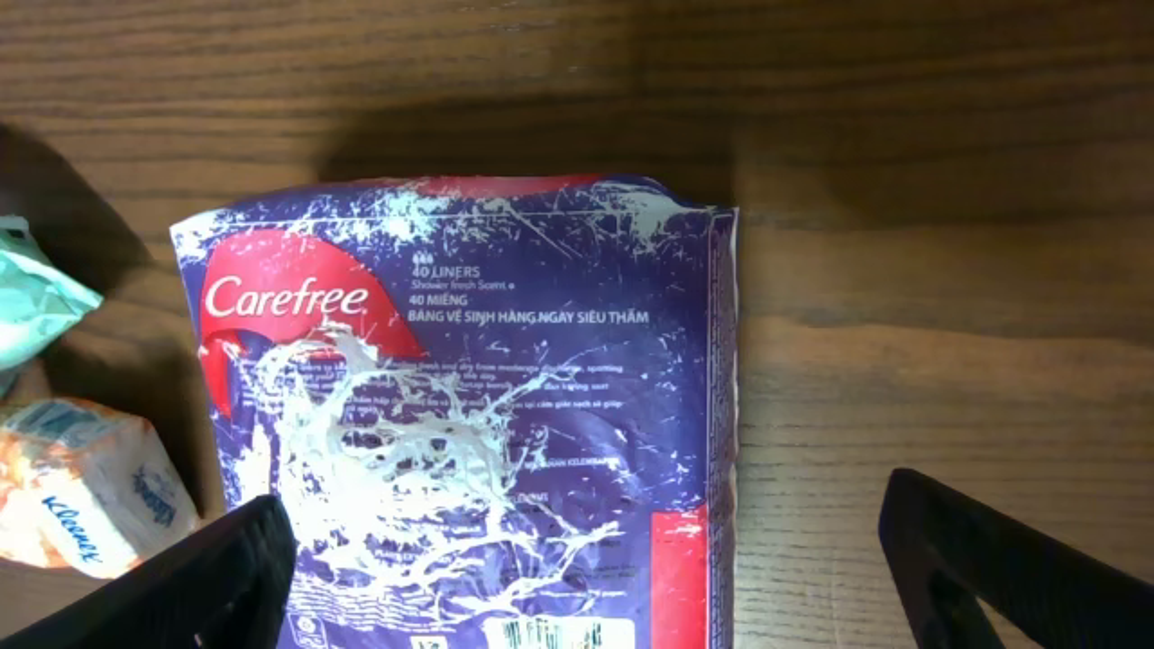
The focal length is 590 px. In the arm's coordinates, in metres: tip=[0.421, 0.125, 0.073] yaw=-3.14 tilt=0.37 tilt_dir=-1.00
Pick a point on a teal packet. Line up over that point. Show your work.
Teal packet: pixel (45, 300)
Where the gripper would land: (595, 481)
Error right in the image ≈ -0.181 m
Error up in the image ≈ 0.029 m
Image right, in the arm's axes = (cos(yaw), sin(yaw)) = (cos(-3.14), sin(-3.14)) = (-1.000, -0.002)
Image up, in the arm's axes = (-sin(yaw), cos(yaw)) = (0.002, -1.000)
Move = error right · image right + error up · image up = -0.181 · (-1.000, -0.002) + 0.029 · (0.002, -1.000) = (0.181, -0.029) m
New position = tip + move = (0.421, 0.125) + (0.181, -0.029) = (0.602, 0.096) m
Distance to move = √(0.181² + (-0.029)²) = 0.183 m
Lined up before the move (within 0.02 m)? 0.183 ≥ 0.02, so no
